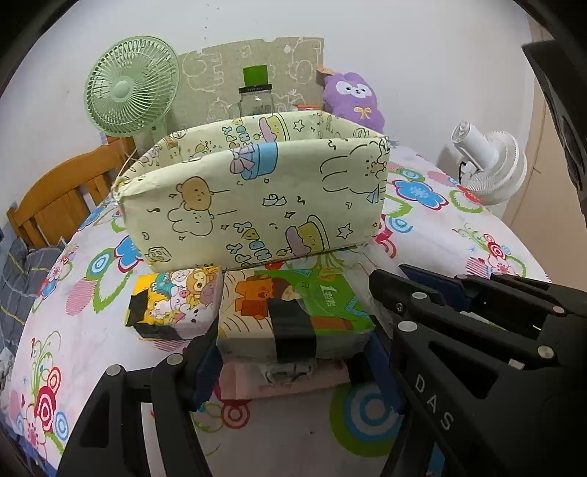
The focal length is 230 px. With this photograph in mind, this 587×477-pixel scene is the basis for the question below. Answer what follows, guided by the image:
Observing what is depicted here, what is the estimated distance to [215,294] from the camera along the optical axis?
13.6 centimetres

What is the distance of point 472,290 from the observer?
0.310ft

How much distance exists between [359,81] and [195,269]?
582 millimetres

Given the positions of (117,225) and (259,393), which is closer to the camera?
(259,393)

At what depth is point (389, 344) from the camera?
0.083m

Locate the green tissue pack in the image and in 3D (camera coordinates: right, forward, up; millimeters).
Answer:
(293, 312), at (-1, 101, -26)

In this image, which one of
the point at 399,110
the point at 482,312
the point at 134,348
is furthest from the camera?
the point at 399,110

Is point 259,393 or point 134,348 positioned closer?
point 259,393

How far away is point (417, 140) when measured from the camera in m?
0.602

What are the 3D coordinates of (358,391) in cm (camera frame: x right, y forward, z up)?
(3.6, 10.9, -7.7)

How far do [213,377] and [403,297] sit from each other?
0.303 ft

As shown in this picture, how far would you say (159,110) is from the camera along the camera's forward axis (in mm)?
302

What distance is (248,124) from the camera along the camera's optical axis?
0.741 feet

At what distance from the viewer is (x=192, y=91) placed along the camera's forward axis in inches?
16.87

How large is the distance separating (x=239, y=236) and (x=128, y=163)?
1.959ft

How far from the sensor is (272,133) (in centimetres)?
23.7

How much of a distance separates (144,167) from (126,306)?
12.3cm

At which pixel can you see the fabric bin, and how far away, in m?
[253, 198], 0.136 m

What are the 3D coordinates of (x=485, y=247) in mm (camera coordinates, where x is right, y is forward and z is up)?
(213, 187, 10)
